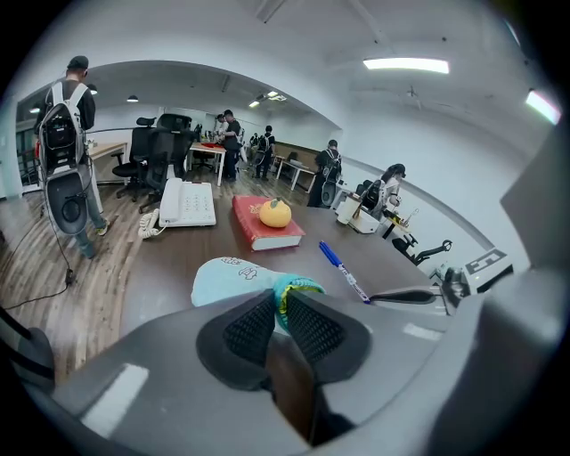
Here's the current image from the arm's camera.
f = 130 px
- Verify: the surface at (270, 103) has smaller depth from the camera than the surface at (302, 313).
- No.
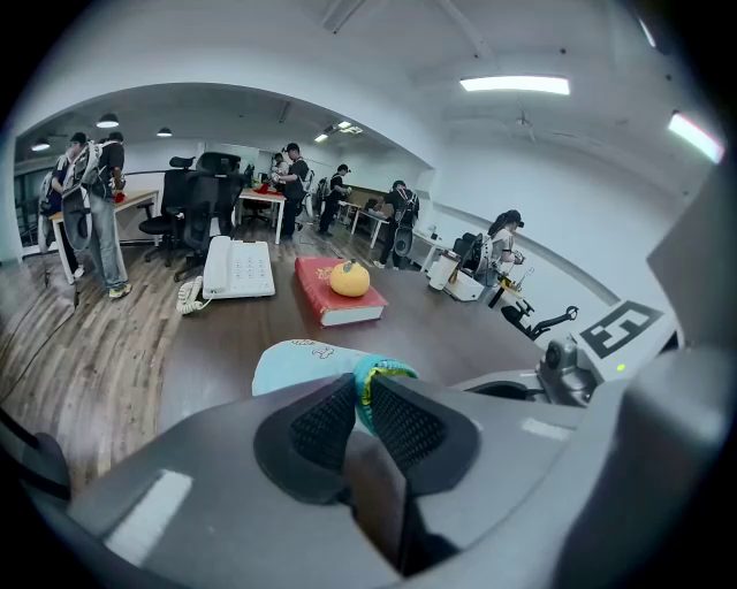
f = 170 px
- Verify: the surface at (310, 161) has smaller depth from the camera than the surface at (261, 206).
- No.
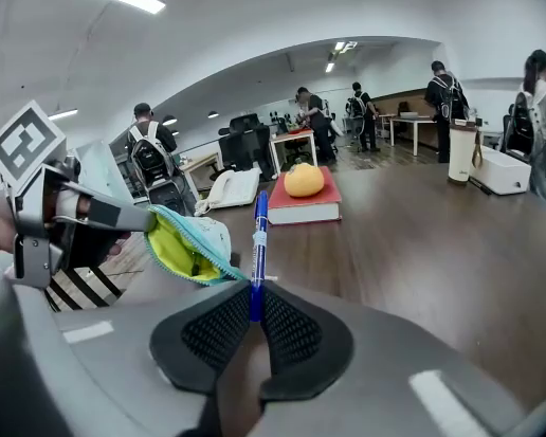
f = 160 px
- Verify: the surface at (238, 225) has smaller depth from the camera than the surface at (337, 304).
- No.
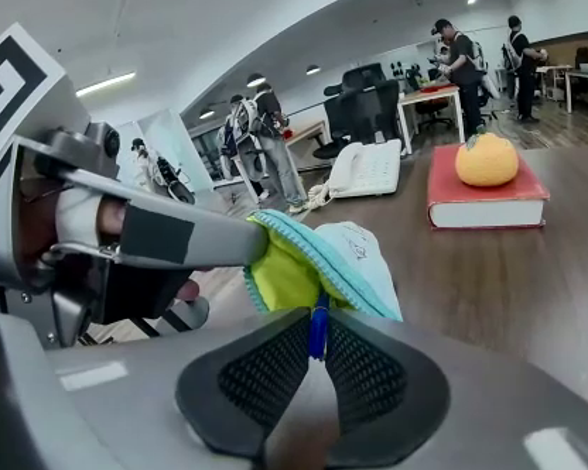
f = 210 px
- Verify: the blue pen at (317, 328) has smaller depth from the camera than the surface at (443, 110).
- Yes.
